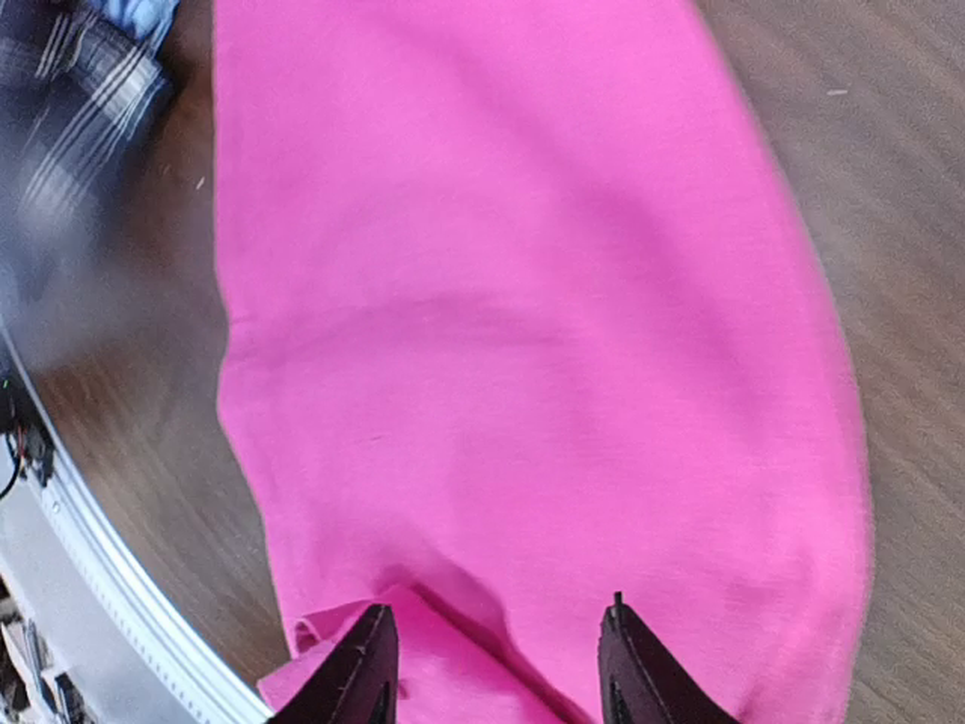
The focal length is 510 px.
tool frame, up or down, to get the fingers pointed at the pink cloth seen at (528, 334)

up

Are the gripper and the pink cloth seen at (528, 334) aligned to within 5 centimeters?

yes

